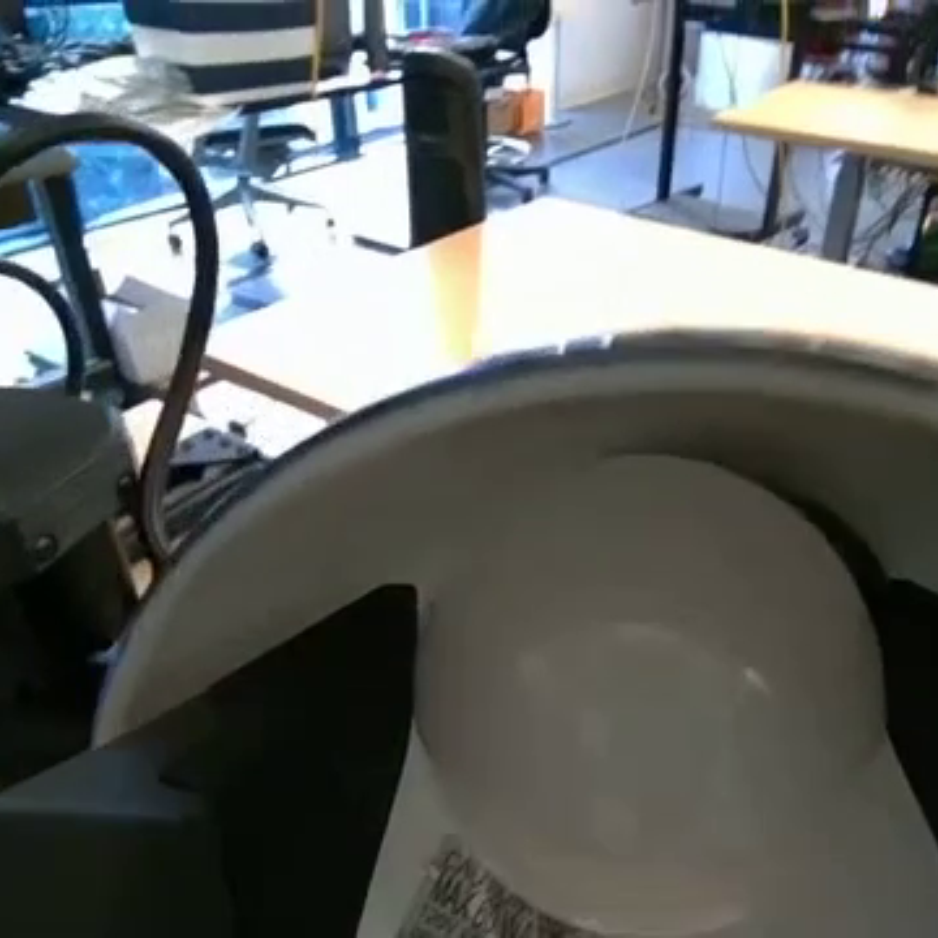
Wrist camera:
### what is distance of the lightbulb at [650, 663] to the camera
8.8 centimetres

